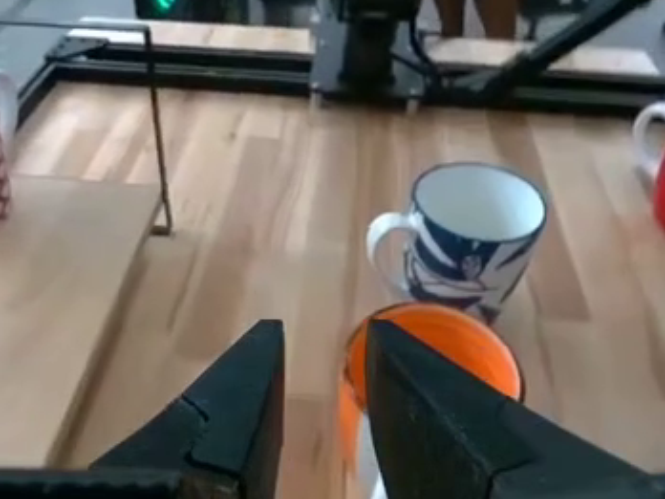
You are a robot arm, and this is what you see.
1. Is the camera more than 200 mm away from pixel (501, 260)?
Yes.
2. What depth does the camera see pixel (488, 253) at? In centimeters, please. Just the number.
38.6
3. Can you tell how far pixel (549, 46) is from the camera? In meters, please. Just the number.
0.666
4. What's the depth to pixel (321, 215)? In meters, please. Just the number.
0.553
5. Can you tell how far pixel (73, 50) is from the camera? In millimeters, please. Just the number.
722
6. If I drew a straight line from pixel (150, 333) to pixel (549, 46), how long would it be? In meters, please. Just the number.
0.504
